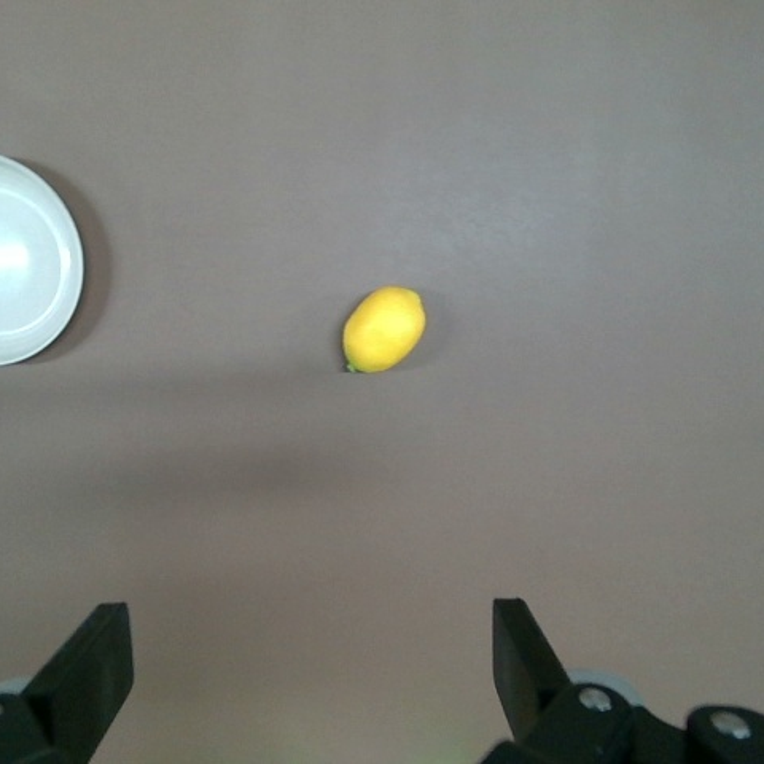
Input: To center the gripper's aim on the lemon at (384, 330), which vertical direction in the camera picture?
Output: up
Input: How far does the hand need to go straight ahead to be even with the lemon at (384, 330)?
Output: ~15.4 in
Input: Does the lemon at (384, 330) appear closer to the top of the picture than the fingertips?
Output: yes
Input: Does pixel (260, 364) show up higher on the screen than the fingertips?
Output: yes
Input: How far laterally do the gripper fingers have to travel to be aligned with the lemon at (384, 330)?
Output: right by 1.6 in
